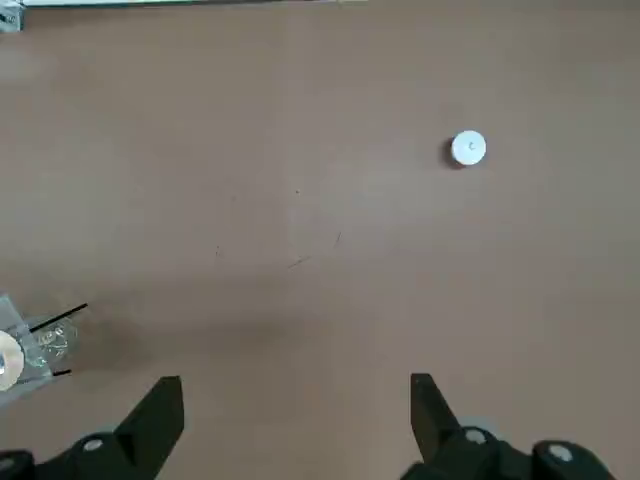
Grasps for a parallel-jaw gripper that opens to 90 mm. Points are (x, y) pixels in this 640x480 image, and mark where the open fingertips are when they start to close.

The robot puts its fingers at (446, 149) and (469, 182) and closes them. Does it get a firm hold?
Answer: No

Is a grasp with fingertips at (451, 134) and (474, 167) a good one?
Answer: Yes

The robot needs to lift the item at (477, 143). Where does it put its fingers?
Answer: [[452, 132], [472, 170]]

